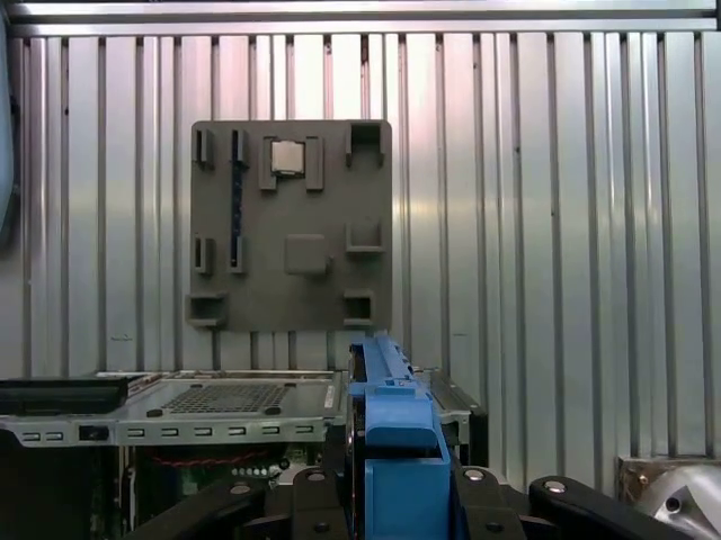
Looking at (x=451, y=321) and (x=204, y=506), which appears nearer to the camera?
(x=204, y=506)

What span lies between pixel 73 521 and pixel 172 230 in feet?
0.961

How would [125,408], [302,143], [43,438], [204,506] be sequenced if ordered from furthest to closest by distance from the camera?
[302,143] > [125,408] > [43,438] > [204,506]

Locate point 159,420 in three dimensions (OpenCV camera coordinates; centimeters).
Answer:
(-13.0, 9.5, 29.2)

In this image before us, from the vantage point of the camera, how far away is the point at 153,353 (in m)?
0.464

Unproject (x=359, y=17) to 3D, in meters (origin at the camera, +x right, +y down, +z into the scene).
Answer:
(0.002, -0.276, 0.475)

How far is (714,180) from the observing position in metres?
0.474

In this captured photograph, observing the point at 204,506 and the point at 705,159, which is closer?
the point at 204,506

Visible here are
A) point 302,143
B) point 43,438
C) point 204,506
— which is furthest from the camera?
point 302,143

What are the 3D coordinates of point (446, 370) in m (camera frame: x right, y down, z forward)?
(0.093, 0.100, 0.467)

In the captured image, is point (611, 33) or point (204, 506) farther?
point (611, 33)

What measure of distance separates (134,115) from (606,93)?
506mm

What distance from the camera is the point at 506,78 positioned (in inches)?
18.74

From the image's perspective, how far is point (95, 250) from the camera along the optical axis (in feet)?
1.532

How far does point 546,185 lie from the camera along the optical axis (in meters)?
0.473

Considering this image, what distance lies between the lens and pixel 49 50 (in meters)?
0.471

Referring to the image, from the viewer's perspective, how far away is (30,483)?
34.7 cm

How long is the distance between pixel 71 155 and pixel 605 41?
23.04 inches

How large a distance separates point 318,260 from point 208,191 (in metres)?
0.201

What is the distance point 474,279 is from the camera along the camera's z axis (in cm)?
46.9

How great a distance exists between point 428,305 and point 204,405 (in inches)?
9.59

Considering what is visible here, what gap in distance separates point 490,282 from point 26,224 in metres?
0.494

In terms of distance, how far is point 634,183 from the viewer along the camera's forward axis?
18.63 inches
